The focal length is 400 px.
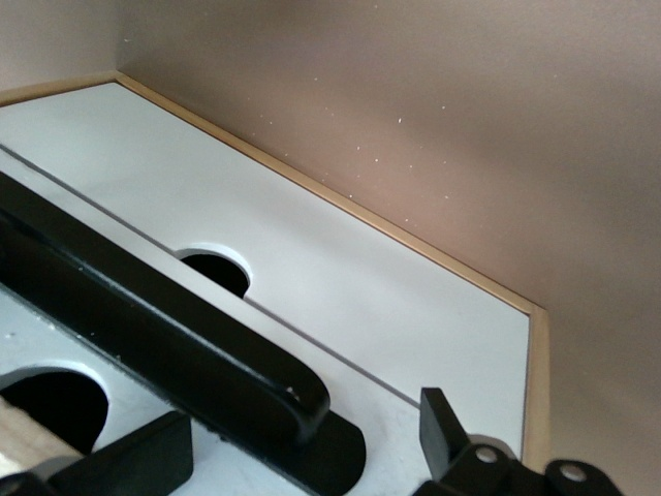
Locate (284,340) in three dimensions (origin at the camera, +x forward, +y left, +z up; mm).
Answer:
(169, 20, -38)

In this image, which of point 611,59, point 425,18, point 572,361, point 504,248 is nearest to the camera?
point 611,59

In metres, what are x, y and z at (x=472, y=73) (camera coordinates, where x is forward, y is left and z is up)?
(0.195, -0.069, 0.087)

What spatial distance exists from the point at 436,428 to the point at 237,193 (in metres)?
0.164

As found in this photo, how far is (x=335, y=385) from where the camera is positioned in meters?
0.161

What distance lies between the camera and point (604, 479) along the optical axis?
9.4 cm

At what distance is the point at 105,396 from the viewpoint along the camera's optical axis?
14.2cm

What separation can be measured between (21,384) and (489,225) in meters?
0.229

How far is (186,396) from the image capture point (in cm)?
13.9

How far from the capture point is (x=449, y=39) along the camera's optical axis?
192 mm

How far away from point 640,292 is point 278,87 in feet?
0.778

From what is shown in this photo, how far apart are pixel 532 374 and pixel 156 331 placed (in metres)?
0.178

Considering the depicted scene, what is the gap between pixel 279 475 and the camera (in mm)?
132

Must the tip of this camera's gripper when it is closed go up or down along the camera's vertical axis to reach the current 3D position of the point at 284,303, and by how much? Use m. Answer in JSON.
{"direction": "up", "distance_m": 0.035}

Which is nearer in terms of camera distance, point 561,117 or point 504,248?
point 561,117

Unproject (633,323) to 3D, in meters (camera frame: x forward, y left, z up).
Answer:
(0.228, -0.173, -0.043)

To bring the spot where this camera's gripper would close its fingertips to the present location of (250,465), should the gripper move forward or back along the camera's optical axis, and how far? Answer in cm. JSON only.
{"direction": "back", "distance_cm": 3.2}

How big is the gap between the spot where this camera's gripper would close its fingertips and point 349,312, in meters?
0.046

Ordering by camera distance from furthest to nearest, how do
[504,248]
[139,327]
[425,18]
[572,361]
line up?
[572,361] → [504,248] → [425,18] → [139,327]

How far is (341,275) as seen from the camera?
0.691 feet

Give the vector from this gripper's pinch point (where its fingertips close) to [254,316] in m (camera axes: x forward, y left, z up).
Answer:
(0.007, 0.023, 0.031)

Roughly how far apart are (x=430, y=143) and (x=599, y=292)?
129 millimetres

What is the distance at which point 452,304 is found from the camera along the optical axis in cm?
22.2

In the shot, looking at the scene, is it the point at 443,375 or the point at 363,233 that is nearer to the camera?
the point at 443,375

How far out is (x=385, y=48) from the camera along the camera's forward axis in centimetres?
20.6

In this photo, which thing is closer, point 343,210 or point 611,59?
point 611,59

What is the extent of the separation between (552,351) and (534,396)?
82 mm
